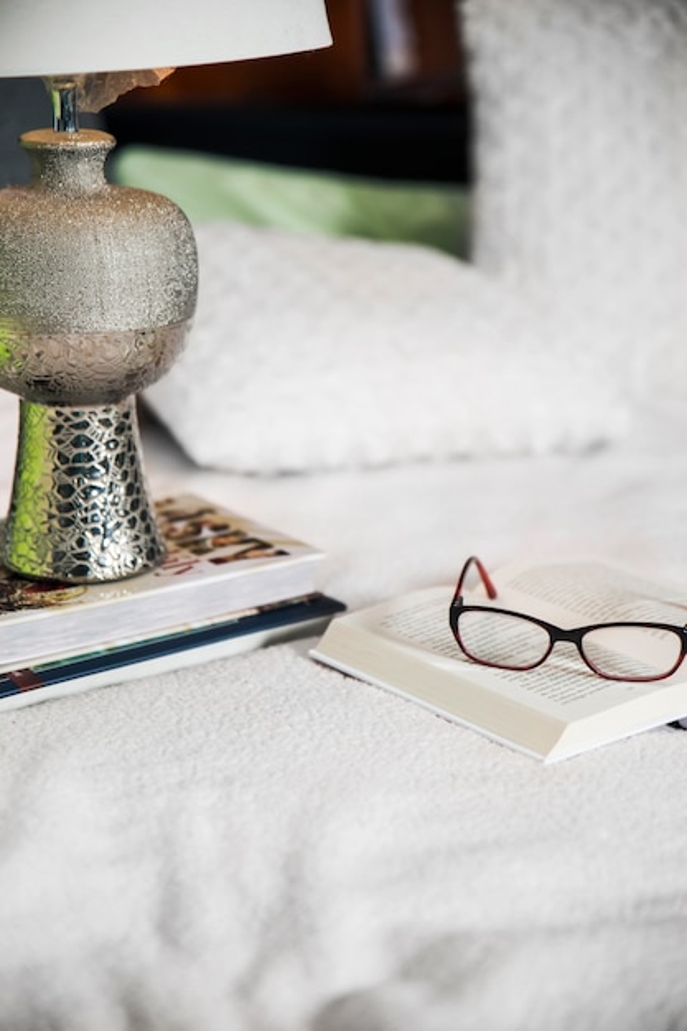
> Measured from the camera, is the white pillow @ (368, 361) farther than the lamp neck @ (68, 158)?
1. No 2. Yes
2
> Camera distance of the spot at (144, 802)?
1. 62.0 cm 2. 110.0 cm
2
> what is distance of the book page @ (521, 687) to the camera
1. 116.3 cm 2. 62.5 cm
1
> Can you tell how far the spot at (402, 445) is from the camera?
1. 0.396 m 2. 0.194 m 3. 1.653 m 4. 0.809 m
3
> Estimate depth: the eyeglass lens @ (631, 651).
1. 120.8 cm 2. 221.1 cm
1
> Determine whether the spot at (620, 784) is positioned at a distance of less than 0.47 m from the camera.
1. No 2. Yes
1
